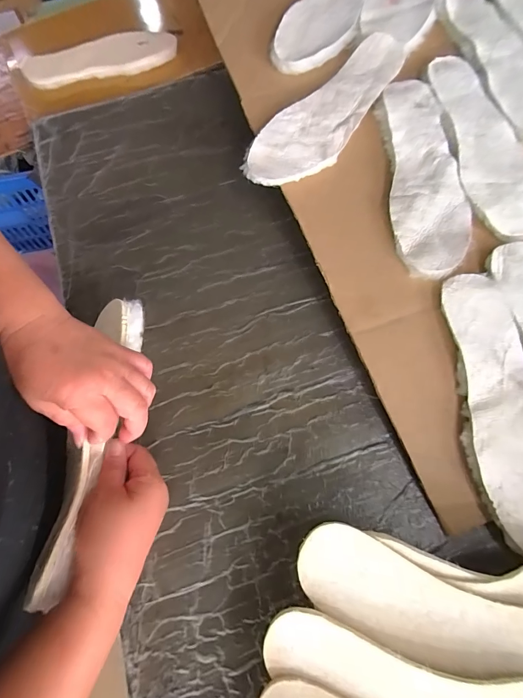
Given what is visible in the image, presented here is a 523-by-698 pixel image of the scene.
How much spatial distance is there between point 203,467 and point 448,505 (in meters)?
0.244

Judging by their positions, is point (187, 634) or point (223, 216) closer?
point (187, 634)

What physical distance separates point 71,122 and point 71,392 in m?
0.508

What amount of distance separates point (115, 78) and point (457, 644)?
0.876 m

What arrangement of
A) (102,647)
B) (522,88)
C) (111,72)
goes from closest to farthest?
1. (102,647)
2. (522,88)
3. (111,72)

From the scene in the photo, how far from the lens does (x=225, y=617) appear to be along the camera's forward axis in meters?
0.337

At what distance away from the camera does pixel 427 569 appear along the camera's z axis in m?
0.306

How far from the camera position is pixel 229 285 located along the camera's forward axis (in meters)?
0.447

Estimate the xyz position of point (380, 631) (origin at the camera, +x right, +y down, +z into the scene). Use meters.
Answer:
(0.086, 0.208, 0.289)

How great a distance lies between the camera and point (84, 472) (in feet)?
0.982

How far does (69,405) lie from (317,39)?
574 mm

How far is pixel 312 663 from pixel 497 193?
512 millimetres

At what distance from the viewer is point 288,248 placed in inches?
18.40

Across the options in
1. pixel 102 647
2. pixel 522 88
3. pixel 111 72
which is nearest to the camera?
pixel 102 647

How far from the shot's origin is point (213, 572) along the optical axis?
348mm

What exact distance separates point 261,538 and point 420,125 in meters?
0.529

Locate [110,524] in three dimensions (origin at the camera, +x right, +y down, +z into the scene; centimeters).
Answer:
(-11.4, 13.0, 26.5)

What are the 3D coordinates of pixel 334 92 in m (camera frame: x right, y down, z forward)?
(0.096, -0.347, 0.453)

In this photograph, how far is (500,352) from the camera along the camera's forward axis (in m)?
0.396

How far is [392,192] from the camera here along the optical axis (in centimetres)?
43.6

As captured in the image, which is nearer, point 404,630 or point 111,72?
point 404,630

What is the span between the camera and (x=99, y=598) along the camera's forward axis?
0.807ft

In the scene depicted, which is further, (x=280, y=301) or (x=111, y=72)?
(x=111, y=72)
